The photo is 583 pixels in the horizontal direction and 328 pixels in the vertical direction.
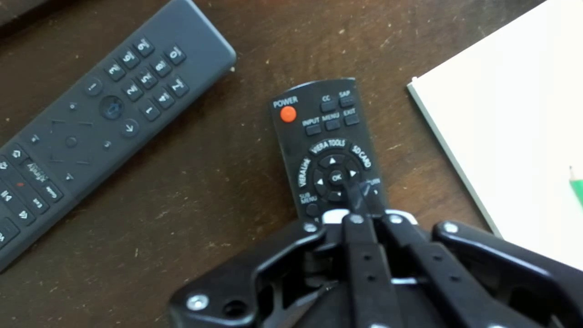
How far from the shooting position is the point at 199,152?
0.19 metres

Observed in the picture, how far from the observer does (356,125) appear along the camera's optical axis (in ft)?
0.57

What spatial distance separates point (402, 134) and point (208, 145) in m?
0.12

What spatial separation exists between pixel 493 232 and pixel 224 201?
0.17 meters

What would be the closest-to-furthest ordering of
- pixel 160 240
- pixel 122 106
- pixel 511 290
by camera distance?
pixel 511 290 < pixel 122 106 < pixel 160 240

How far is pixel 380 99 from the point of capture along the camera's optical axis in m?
0.20

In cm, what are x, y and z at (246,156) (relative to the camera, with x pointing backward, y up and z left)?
(-19.5, 0.5, 2.8)

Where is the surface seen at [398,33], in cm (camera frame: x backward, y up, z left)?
(-20.4, 8.1, -6.4)

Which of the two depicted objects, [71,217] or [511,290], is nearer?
[511,290]

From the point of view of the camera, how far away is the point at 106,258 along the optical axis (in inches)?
7.36

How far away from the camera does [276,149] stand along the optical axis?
19.6cm

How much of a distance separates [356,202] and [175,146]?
0.361 feet

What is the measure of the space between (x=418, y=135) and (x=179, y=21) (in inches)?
5.88

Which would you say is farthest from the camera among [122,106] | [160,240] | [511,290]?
[160,240]

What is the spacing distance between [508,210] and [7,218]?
278mm

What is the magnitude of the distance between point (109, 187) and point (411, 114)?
182mm

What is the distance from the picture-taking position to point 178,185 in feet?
0.63

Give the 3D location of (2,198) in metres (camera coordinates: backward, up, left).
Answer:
(-0.166, -0.016, 0.145)

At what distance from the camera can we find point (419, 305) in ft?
0.28

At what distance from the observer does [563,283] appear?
0.09m

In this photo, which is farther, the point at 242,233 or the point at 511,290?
the point at 242,233

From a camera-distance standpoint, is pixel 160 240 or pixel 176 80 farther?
pixel 160 240

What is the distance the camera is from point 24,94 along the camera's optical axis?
0.612 feet
